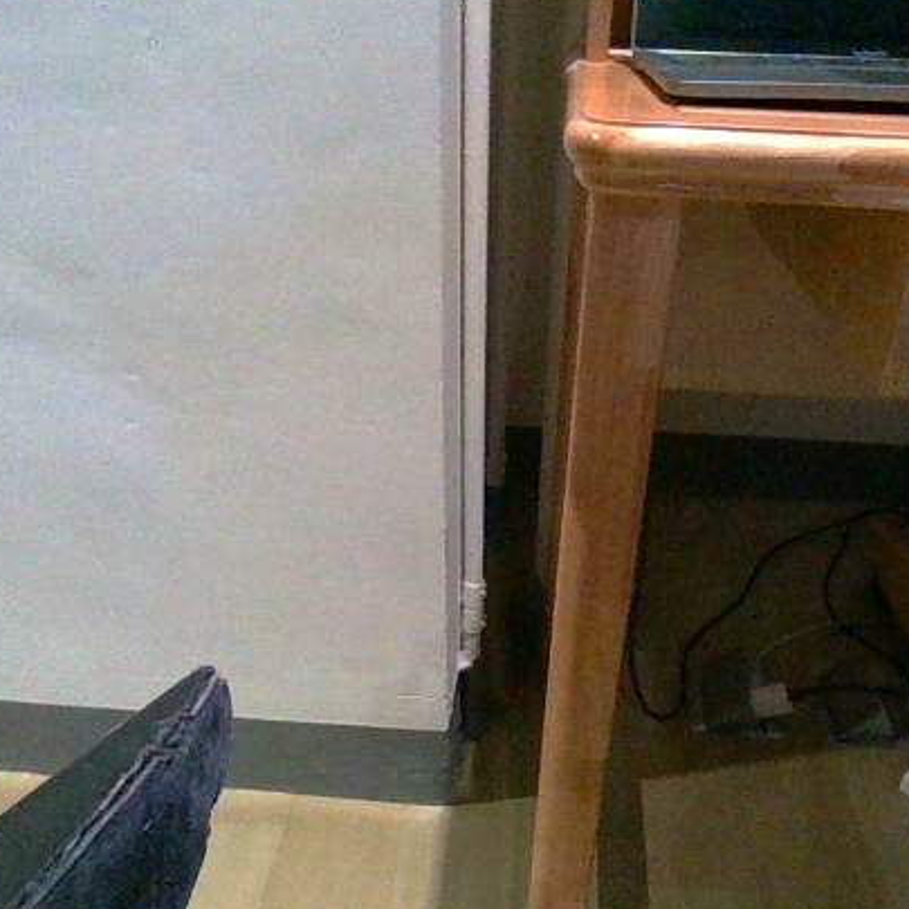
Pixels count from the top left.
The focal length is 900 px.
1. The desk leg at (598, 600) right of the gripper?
Yes.
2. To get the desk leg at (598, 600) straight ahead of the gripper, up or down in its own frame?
Go down.
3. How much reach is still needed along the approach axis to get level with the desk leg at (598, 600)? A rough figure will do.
Estimated 0.30 metres.
